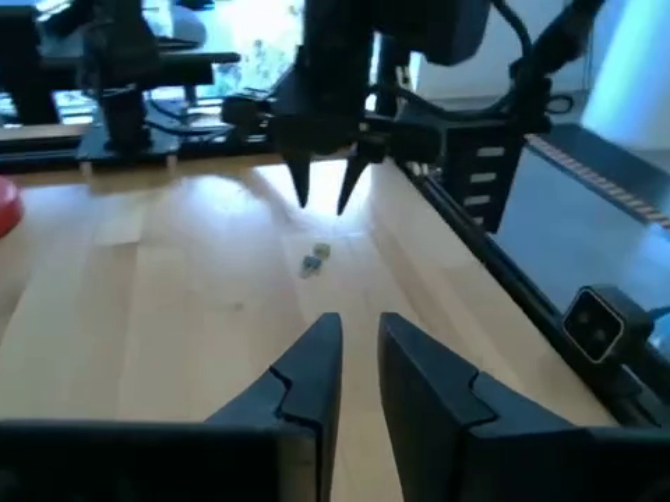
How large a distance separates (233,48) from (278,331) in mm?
673

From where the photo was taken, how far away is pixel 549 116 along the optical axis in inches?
29.05

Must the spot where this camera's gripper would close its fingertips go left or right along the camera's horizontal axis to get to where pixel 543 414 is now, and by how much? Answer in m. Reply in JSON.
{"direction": "right", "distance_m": 0.022}

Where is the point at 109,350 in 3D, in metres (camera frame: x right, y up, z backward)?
(-0.174, -0.077, -0.339)

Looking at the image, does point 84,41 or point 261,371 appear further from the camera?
point 84,41

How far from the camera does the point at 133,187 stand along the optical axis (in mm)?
546

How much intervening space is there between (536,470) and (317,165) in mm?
597

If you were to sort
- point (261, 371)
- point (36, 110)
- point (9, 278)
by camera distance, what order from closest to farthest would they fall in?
point (261, 371) → point (9, 278) → point (36, 110)

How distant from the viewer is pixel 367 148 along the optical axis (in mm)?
372

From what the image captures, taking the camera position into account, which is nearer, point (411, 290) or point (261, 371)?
point (261, 371)

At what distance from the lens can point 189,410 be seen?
0.302 metres

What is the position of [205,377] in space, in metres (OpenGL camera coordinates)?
(-0.094, -0.092, -0.325)

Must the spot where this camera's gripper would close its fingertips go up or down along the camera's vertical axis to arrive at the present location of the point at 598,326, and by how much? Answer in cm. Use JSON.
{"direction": "down", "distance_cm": 3.5}

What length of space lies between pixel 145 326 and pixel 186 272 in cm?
7.4

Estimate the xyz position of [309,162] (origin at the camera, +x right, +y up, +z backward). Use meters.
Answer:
(-0.023, 0.077, -0.396)

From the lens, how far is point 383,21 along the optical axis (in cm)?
30.7

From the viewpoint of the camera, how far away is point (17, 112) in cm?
80.8

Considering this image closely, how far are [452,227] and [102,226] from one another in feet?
1.260

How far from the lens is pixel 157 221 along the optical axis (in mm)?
490

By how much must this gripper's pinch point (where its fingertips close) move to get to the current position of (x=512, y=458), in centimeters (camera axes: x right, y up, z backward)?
(1.3, -0.2, 6.1)

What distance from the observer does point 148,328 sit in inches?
14.19

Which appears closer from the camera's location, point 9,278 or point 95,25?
point 9,278

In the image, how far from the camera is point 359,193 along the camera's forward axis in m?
0.565

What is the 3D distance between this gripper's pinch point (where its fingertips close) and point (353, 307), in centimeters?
28.6

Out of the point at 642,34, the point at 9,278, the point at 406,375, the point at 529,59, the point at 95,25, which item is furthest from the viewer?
the point at 642,34

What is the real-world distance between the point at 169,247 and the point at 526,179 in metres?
2.262

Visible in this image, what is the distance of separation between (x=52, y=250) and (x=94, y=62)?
0.236 meters
